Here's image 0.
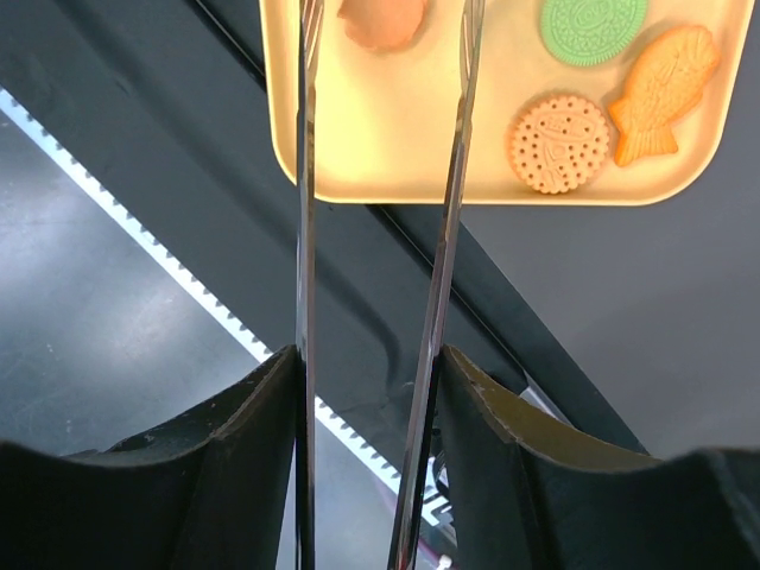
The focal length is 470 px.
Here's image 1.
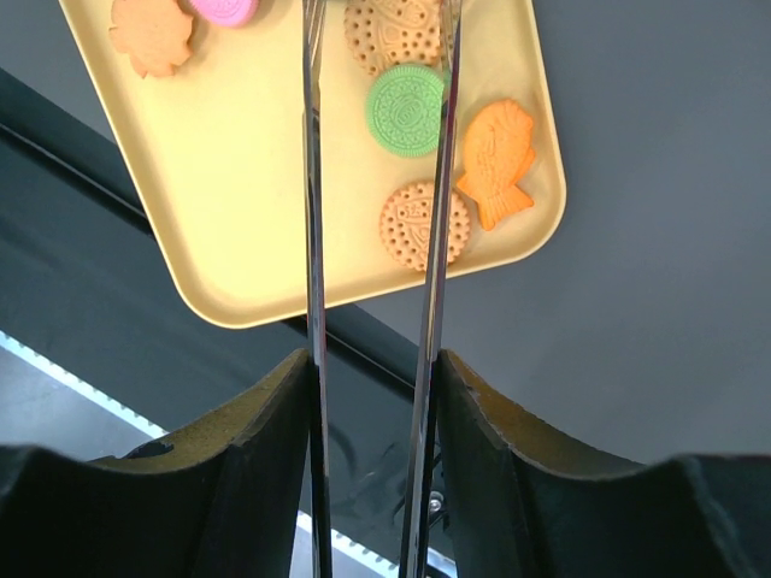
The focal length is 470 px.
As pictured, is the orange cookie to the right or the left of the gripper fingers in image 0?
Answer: Right.
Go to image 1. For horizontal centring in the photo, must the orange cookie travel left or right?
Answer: Right.
